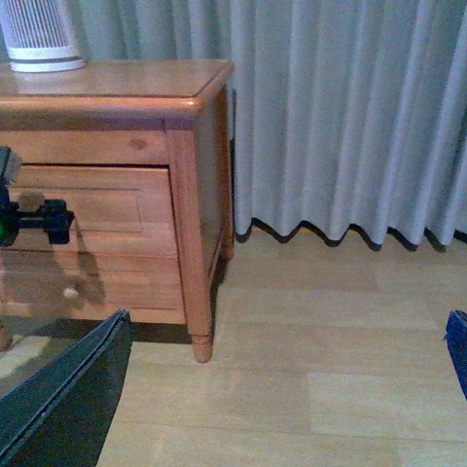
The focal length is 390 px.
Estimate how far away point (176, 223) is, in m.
0.56
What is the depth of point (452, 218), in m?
1.05
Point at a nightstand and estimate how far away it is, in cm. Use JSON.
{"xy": [188, 106], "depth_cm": 46.5}
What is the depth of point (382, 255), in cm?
110.0
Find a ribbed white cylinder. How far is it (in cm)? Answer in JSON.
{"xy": [37, 33], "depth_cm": 63.9}
